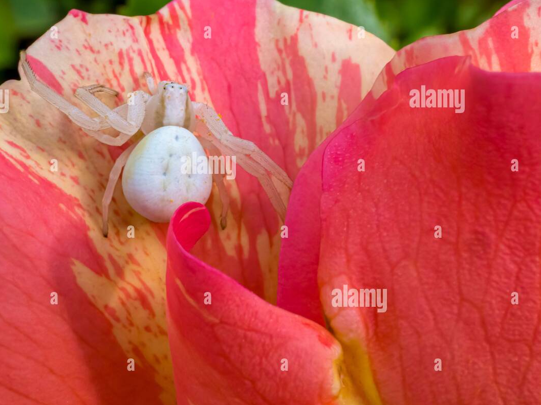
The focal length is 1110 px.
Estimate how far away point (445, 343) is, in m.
0.069
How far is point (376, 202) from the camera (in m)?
0.069
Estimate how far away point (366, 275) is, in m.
0.070
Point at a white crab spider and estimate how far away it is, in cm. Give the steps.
Location: (156, 118)
Edge pixels: (24, 74), (290, 187)
Size in pixels = sqrt((290 - 24)^2 + (187 - 74)^2) = 289 px
Physical size: about 2.2 cm
Depth = focal length * physical size / size in pixels = 1110 * 2.2 / 289 = 8.4 cm
